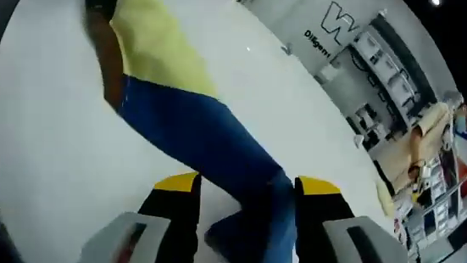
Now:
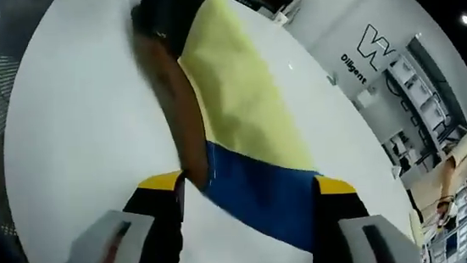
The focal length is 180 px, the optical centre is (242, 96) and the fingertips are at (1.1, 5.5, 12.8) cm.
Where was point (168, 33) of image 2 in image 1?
[103, 4]
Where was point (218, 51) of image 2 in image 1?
[136, 11]
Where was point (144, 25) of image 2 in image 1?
[89, 2]
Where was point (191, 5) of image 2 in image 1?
out of view
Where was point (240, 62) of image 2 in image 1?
[150, 17]
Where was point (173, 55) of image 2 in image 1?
[107, 20]
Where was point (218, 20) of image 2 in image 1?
out of view
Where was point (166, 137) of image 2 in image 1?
[98, 81]
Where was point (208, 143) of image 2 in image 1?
[124, 76]
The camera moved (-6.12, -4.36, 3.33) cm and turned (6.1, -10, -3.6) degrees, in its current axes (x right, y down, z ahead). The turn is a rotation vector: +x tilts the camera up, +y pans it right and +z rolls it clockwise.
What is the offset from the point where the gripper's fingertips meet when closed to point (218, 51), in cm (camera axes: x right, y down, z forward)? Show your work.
In image 1: (136, 11)
Lens distortion: too large to triangulate
Depth ≈ 16.3 cm
Right of the camera = (x - centre x) × depth / focal length = (218 - 242) × 16.3 / 180 = -2.2 cm
Down from the camera = (y - centre y) × depth / focal length = (51 - 96) × 16.3 / 180 = -4.1 cm
From the fingertips = (right, down, depth) - fingertips = (-2.2, -4.1, 16.3) - (1.1, 5.5, 12.8) = (-3.3, -9.6, 3.5) cm
If I closed now, would that point be between the fingertips? no
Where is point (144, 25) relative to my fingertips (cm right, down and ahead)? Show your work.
In image 1: (89, 2)
Lens distortion: too large to triangulate
Depth ≈ 22.2 cm
Right of the camera ≈ -14.4 cm
Down from the camera ≈ -10.4 cm
From the fingertips = (right, down, depth) - fingertips = (-14.4, -10.4, 22.2) - (1.1, 5.5, 12.8) = (-15.5, -15.9, 9.4) cm
If I closed now, would that point be between the fingertips? no
